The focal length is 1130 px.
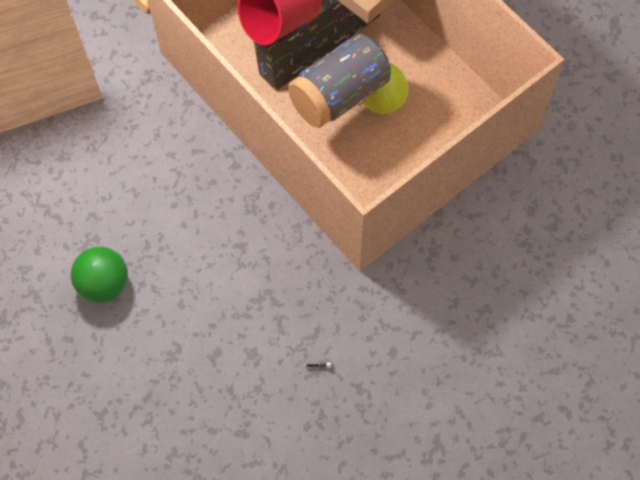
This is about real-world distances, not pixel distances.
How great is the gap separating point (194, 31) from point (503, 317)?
49.3cm

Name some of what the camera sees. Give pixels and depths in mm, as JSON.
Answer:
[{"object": "ball", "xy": [99, 274], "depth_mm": 1297}]

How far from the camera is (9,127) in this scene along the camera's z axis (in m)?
1.434

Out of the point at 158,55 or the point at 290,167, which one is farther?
the point at 158,55

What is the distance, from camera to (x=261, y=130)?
1323 mm

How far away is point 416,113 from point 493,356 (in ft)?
1.087

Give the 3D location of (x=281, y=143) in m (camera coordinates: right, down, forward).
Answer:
(-0.044, -0.110, 1.289)

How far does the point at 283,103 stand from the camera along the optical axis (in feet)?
4.758

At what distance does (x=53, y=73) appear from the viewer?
1.366 metres

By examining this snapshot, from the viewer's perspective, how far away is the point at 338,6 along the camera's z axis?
1.406 meters

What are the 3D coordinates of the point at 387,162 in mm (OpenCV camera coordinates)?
(85, -97, 1417)

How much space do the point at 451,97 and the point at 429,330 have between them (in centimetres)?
31.5

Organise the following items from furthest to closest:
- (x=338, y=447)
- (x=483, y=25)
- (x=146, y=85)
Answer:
(x=146, y=85) → (x=483, y=25) → (x=338, y=447)

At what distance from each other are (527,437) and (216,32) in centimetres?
65.6

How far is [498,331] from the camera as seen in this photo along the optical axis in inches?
52.55

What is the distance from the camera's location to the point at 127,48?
1487 mm

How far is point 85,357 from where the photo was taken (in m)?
1.326

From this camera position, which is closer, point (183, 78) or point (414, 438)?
point (414, 438)
